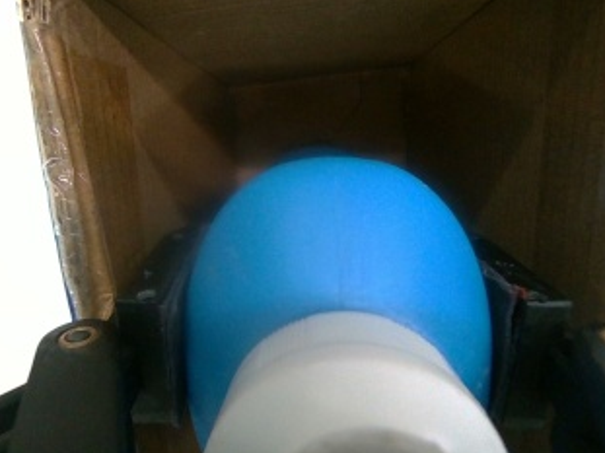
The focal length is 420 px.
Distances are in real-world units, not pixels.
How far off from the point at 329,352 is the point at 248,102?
0.648 ft

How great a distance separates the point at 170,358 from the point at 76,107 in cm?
4.7

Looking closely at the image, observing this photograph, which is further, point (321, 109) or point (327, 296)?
point (321, 109)

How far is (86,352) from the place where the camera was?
60 mm

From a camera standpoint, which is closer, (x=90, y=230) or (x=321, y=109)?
(x=90, y=230)

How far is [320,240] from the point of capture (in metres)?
0.07

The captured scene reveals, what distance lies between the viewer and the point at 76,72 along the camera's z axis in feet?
0.24

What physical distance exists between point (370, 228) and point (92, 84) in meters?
0.06

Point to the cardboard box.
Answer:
(316, 61)

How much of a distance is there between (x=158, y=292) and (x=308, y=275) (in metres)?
0.03

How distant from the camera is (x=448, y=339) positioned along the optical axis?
0.07m

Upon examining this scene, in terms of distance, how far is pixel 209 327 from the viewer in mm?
72

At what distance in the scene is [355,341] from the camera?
5.5 centimetres

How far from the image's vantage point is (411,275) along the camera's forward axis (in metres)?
0.07

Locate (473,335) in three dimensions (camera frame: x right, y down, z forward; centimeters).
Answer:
(3.0, 1.9, 7.5)

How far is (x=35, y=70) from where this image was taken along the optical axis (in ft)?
0.22

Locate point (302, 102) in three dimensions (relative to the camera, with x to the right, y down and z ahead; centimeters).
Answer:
(0.0, -6.7, 22.9)

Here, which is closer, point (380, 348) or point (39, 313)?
point (380, 348)
